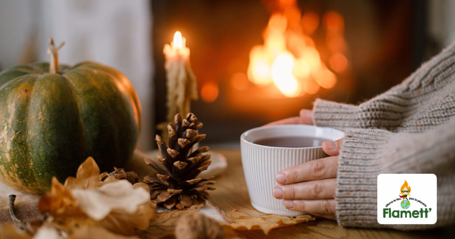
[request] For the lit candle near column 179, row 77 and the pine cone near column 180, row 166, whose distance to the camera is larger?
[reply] lit candle
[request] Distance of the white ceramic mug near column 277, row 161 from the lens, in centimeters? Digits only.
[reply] 44.5
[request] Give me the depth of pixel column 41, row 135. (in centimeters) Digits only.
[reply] 46.1
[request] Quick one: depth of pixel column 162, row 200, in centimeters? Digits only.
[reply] 46.2
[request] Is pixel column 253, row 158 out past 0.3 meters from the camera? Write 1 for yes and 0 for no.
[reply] 1
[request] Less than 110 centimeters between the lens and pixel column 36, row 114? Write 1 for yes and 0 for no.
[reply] 1
